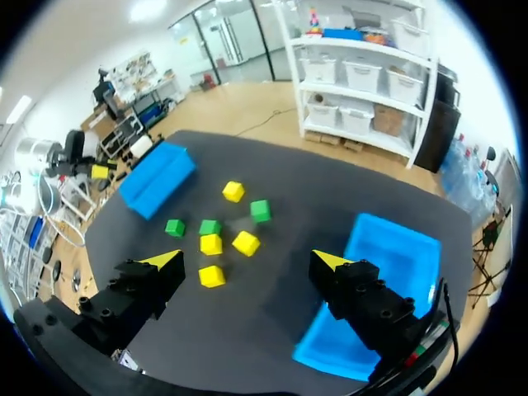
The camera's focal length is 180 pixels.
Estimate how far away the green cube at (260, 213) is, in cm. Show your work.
Real size ≈ 4.0 cm
Endpoints: (258, 200), (262, 221)
Size in the image = √((262 − 258)² + (221 − 200)²) = 21 px
Depth = focal length × real size ÷ size in the image = 180 × 4.0 ÷ 21 = 34.3 cm
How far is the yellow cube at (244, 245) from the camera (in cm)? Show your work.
Real size ≈ 3.6 cm
Endpoints: (240, 252), (252, 235)
Size in the image = √((252 − 240)² + (252 − 235)²) = 21 px
Depth = focal length × real size ÷ size in the image = 180 × 3.6 ÷ 21 = 30.9 cm
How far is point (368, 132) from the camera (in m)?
1.213
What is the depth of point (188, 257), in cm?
33.3
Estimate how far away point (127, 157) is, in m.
2.768
